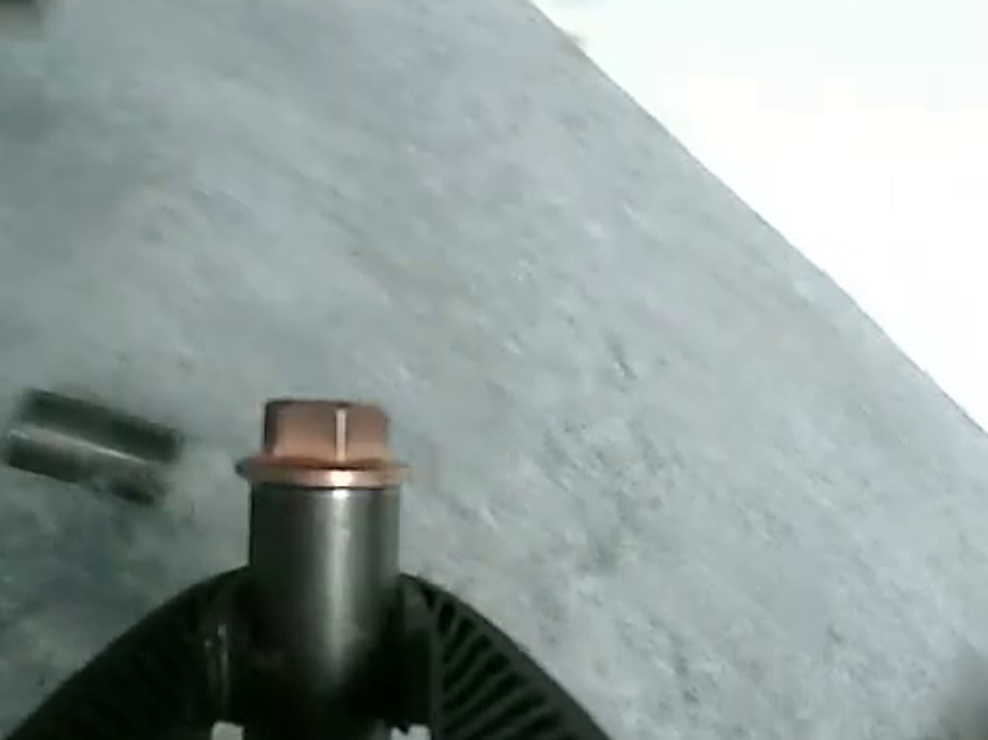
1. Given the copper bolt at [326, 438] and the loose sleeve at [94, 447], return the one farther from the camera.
loose sleeve
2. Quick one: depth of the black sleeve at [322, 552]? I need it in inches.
4.5
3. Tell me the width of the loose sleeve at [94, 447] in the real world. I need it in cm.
1.7
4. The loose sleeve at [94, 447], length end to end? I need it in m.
0.033
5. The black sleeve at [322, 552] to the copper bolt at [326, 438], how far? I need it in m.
0.014
